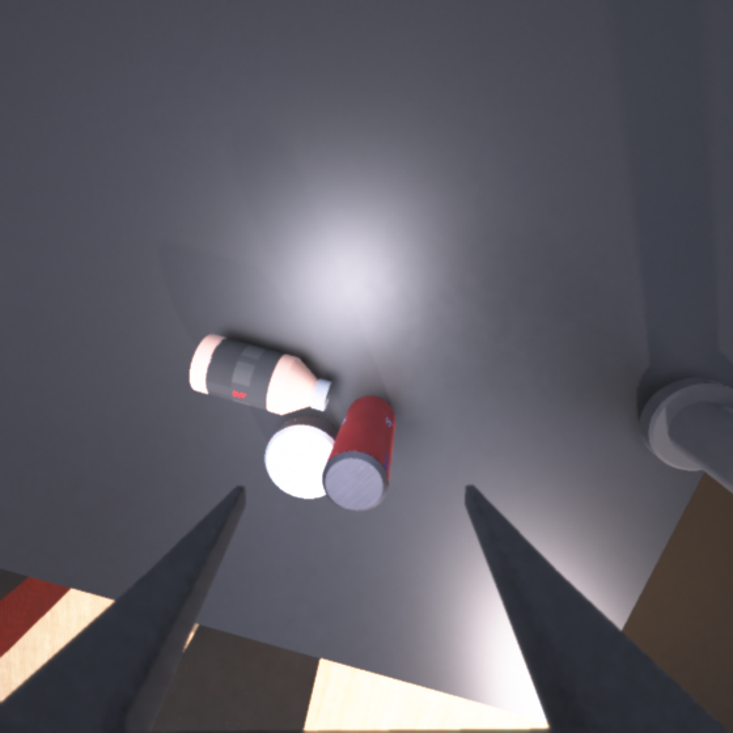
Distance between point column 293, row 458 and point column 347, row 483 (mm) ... 128
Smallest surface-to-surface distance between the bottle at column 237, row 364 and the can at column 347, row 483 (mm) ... 22
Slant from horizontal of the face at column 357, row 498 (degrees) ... 0
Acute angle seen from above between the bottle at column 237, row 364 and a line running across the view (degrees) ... 14
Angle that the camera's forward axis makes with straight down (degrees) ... 17
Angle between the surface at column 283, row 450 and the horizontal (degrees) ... 0
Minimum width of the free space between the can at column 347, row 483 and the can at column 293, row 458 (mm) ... 10
